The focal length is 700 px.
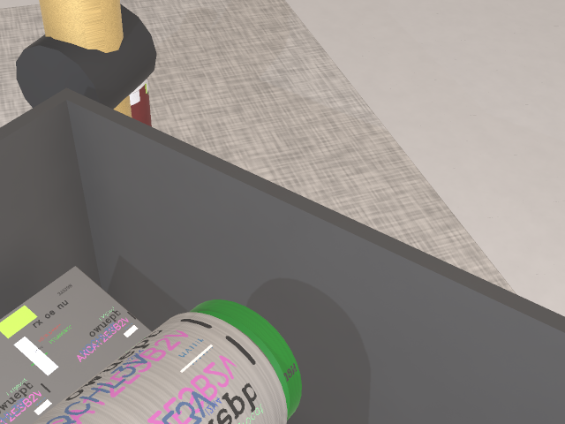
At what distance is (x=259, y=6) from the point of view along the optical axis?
0.996 metres

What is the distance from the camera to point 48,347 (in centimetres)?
39.5

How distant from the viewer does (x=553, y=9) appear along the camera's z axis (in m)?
2.621

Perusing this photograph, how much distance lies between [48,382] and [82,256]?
5.45 inches

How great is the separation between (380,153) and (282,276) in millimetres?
386

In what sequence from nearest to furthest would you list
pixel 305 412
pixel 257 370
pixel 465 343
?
pixel 257 370 < pixel 465 343 < pixel 305 412

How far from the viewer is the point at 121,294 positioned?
531 millimetres

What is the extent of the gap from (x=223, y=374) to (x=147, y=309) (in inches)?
9.64

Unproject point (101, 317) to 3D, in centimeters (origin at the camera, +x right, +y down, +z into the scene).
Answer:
(-10.8, 6.3, 41.9)

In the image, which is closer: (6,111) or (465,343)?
(465,343)

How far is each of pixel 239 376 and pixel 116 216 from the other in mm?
211

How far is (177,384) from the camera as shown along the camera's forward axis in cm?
27.6

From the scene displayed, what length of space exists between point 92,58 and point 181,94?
365mm

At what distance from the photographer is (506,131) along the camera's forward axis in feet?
6.660

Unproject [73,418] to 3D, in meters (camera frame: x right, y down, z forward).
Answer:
(-0.076, 0.075, 0.256)

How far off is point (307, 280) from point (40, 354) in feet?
0.508

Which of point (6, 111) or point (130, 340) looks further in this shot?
point (6, 111)

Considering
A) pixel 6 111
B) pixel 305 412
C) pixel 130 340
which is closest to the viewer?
pixel 130 340

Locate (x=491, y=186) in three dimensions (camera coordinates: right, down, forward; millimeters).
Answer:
(549, -66, 1842)

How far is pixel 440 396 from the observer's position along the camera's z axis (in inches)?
15.29

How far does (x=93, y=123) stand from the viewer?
0.423 meters

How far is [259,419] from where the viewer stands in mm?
293
